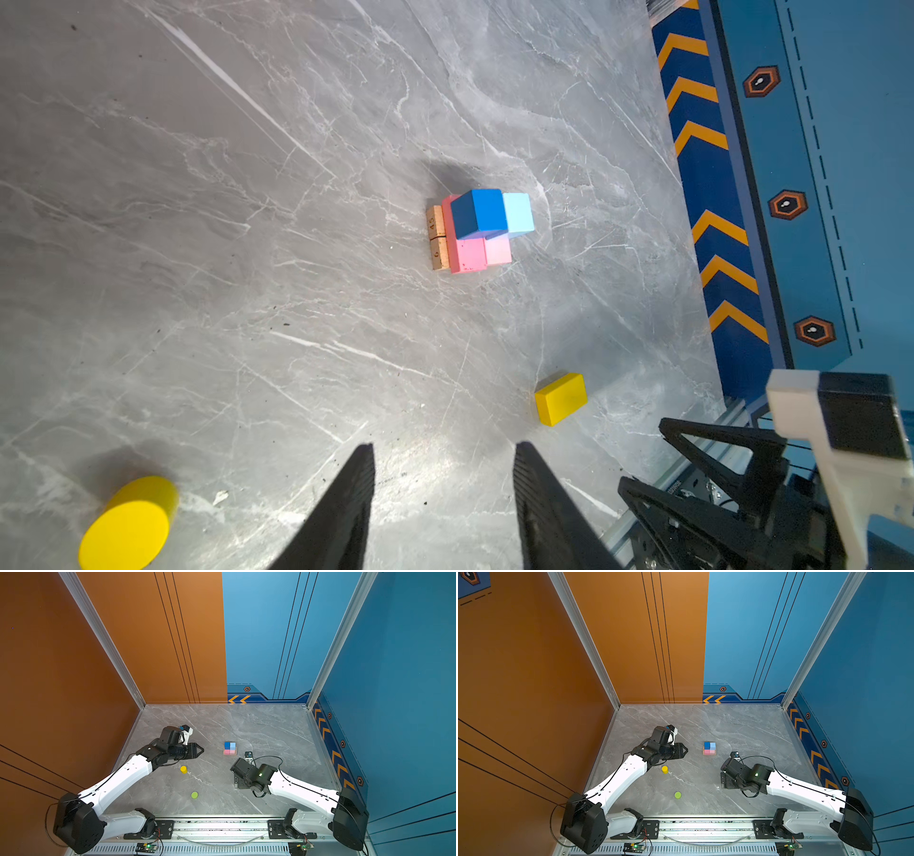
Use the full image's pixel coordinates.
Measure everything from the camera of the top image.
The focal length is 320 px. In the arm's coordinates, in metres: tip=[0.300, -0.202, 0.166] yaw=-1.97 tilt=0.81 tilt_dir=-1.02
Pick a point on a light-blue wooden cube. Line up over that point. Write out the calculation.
Light-blue wooden cube: pixel (517, 211)
Going straight down, the gripper lands at: (324, 393)
Error right in the picture ≈ 0.127 m
Error up in the picture ≈ 0.128 m
Picture right, in the arm's axes = (cos(yaw), sin(yaw)) = (cos(-1.97), sin(-1.97)) = (-0.389, -0.921)
Picture up, in the arm's axes = (-sin(yaw), cos(yaw)) = (0.921, -0.389)
Move = error right * picture right + error up * picture up = 0.127 * (-0.389, -0.921) + 0.128 * (0.921, -0.389) = (0.068, -0.167) m
Goal = tip + move = (0.300, -0.202) + (0.068, -0.167) = (0.368, -0.369) m
Length of the move = sqrt(0.068^2 + (-0.167)^2) = 0.180 m
Lined up already (within 0.02 m)? 0.180 >= 0.02, so no
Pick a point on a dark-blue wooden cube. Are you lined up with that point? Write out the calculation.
Dark-blue wooden cube: pixel (477, 211)
Going straight down, the gripper lands at: (324, 393)
Error right in the picture ≈ 0.086 m
Error up in the picture ≈ 0.120 m
Picture right, in the arm's axes = (cos(yaw), sin(yaw)) = (cos(-1.97), sin(-1.97)) = (-0.389, -0.921)
Picture up, in the arm's axes = (-sin(yaw), cos(yaw)) = (0.921, -0.389)
Move = error right * picture right + error up * picture up = 0.086 * (-0.389, -0.921) + 0.120 * (0.921, -0.389) = (0.077, -0.126) m
Goal = tip + move = (0.300, -0.202) + (0.077, -0.126) = (0.377, -0.328) m
Length of the move = sqrt(0.077^2 + (-0.126)^2) = 0.148 m
Lined up (within 0.02 m)? 0.148 >= 0.02, so no
